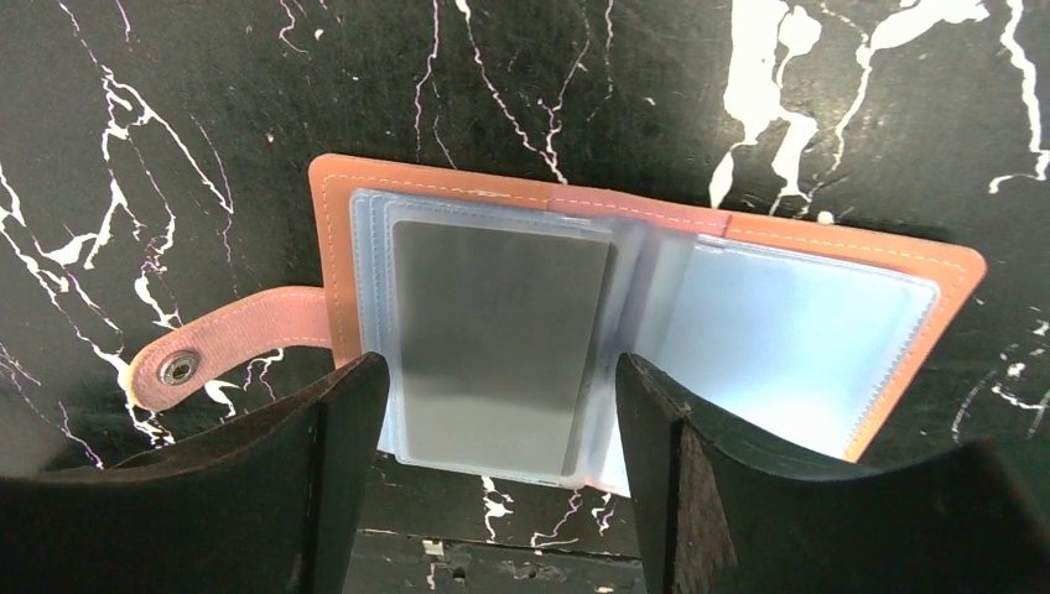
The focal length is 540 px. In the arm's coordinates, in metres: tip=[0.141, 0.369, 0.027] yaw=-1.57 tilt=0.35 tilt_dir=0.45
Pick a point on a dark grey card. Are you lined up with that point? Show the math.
Dark grey card: pixel (497, 297)
Going straight down, the gripper lands at: (500, 355)
Gap right in the picture ≈ -0.001 m
Gap up in the picture ≈ 0.019 m
Picture right, in the arm's axes = (cos(yaw), sin(yaw)) = (cos(-1.57), sin(-1.57)) = (0.001, -1.000)
Picture up, in the arm's axes = (-sin(yaw), cos(yaw)) = (1.000, 0.001)
Move = gap right * picture right + gap up * picture up = -0.001 * (0.001, -1.000) + 0.019 * (1.000, 0.001) = (0.019, 0.001) m
Target = tip + move = (0.141, 0.369) + (0.019, 0.001) = (0.160, 0.370) m
Distance to move = sqrt(0.019^2 + 0.001^2) = 0.019 m
Lined up (within 0.02 m)? 0.019 < 0.02, so yes
